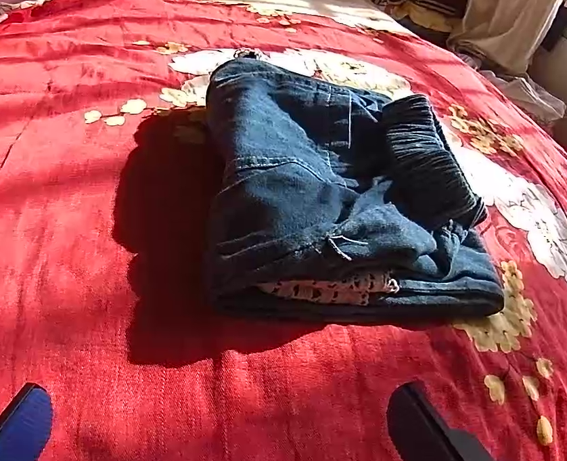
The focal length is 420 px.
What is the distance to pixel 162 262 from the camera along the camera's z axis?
0.652 feet

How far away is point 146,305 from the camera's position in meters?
0.18

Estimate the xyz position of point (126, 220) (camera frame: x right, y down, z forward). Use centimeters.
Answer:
(-8.4, -0.7, 21.4)

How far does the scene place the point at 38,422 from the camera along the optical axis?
0.09 metres

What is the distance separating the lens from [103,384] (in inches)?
5.85

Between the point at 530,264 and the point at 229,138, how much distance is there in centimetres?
24.3

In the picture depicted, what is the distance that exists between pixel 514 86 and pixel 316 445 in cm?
157.9

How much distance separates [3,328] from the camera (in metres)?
0.15

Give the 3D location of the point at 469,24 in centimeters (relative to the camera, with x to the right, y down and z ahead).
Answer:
(84.1, -91.0, 154.6)

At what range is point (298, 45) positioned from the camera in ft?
1.72

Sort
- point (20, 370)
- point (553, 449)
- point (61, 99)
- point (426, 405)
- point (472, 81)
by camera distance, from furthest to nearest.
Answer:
point (472, 81)
point (61, 99)
point (553, 449)
point (20, 370)
point (426, 405)

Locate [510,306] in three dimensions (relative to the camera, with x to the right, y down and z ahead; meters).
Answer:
(0.155, 0.046, 0.249)

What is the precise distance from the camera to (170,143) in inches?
10.81

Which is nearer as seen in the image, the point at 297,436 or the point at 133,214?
the point at 297,436

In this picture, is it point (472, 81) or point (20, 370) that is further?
point (472, 81)

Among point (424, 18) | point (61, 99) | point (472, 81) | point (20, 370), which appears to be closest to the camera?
point (20, 370)

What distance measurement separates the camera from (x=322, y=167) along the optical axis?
223 millimetres

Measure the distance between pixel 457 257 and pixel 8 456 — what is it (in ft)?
0.80

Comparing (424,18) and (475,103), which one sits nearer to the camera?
(475,103)

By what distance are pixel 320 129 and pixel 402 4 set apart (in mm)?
1622

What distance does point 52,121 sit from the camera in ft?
0.89

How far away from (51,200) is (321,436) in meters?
0.19

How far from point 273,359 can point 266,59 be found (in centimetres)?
34.6
